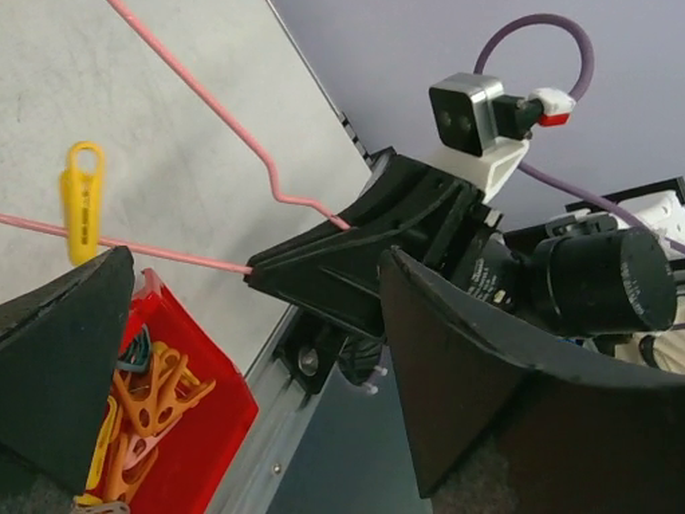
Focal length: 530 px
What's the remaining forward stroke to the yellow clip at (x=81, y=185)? Around 7.3 cm forward.
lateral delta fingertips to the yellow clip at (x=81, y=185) Roughly 8.5 cm left for the yellow clip at (x=81, y=185).
